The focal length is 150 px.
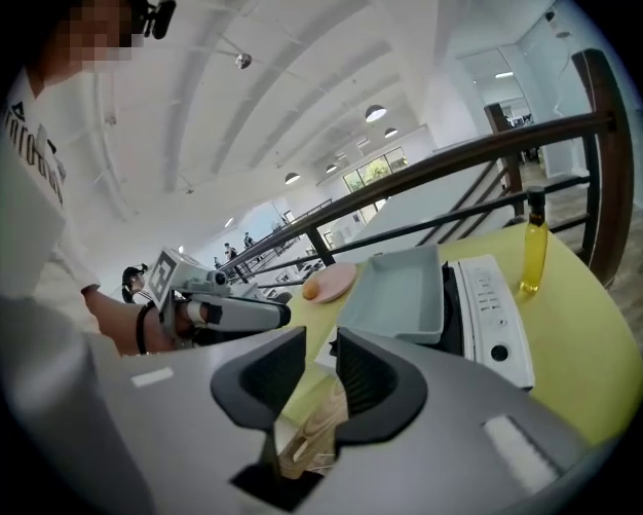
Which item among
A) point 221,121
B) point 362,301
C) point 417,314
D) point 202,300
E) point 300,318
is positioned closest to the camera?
point 202,300

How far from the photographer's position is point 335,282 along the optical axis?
0.635 metres

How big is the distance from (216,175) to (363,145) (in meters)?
5.587

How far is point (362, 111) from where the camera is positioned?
4.033m

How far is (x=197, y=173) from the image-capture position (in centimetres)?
334.9

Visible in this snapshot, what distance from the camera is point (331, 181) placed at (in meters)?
6.710

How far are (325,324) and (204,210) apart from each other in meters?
5.010

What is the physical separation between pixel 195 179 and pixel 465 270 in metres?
5.424

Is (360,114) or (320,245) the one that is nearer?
(320,245)

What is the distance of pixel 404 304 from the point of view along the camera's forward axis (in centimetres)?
24.6

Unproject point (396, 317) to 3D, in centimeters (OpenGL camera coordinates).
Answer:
(12.5, -10.0, -23.6)

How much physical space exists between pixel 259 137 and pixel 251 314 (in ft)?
17.077

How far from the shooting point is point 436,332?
0.140 m

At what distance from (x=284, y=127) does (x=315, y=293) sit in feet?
16.663

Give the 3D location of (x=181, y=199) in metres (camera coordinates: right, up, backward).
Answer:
(-3.852, 1.519, -3.209)

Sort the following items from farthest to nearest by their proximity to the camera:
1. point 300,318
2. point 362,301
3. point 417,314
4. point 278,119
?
point 278,119
point 300,318
point 362,301
point 417,314

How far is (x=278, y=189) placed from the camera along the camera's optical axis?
5748 mm

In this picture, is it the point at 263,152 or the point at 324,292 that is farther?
the point at 263,152

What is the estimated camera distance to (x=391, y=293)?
0.284 m

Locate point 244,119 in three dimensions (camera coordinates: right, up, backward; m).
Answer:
(-1.749, 3.087, -2.536)

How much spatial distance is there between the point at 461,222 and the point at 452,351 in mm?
2132

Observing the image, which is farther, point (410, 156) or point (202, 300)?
point (410, 156)

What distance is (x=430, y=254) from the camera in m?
0.270
